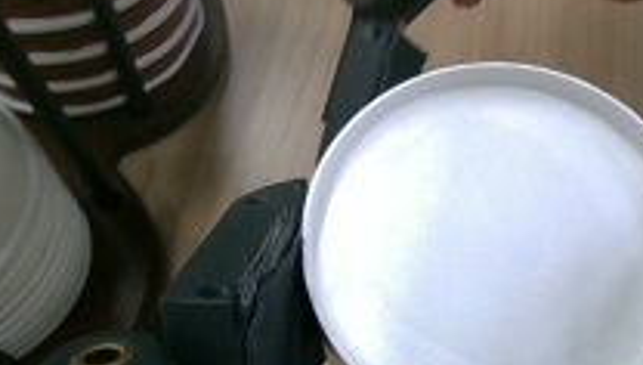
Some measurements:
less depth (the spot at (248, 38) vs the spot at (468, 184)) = the spot at (468, 184)
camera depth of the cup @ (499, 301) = 8 cm
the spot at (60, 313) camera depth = 21 cm
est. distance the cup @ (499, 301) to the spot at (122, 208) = 18 cm
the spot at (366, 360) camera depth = 8 cm
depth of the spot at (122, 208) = 24 cm
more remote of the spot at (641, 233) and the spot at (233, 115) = the spot at (233, 115)
